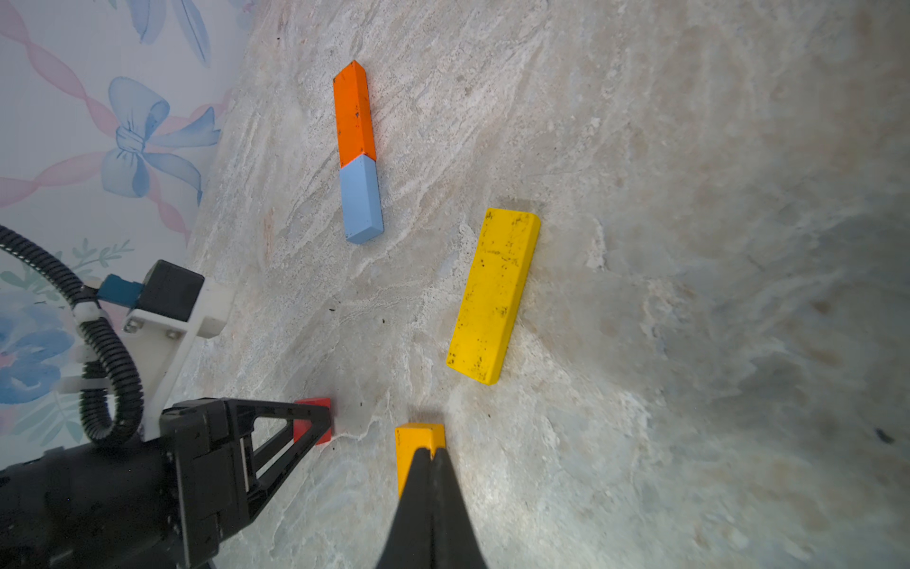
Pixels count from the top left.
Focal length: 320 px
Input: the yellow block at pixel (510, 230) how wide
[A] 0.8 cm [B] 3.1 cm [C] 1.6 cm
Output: B
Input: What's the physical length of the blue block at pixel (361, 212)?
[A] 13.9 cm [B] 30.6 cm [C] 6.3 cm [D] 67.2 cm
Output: C
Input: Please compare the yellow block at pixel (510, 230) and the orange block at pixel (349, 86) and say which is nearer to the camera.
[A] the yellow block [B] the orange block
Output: A
